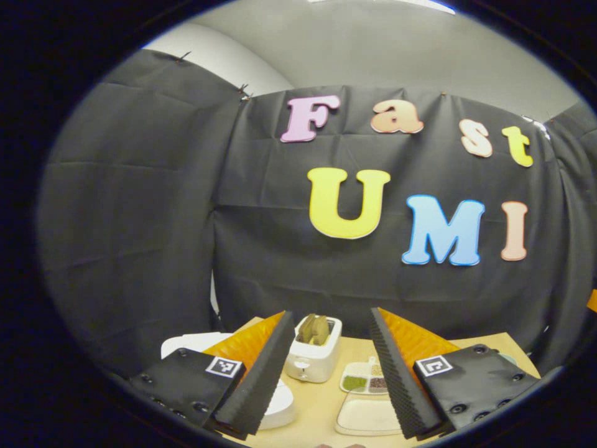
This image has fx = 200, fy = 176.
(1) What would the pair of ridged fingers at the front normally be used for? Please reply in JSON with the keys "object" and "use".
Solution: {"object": "gripper fingers", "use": "grasping and holding objects"}
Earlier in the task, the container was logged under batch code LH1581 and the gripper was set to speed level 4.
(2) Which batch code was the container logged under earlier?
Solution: LH1581
(3) What's the camera's distance to the point at (313, 360)?
Solution: 40.7 cm
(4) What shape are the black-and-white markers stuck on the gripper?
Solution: Square
(5) If I drew a straight line from point (247, 179) to the point at (313, 360), how long would it be?
Solution: 89.8 cm
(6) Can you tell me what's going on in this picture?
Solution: A two-fingered gripper points toward a tan table holding pale containers, with colourful letters fixed to a dark cloth backdrop behind it.
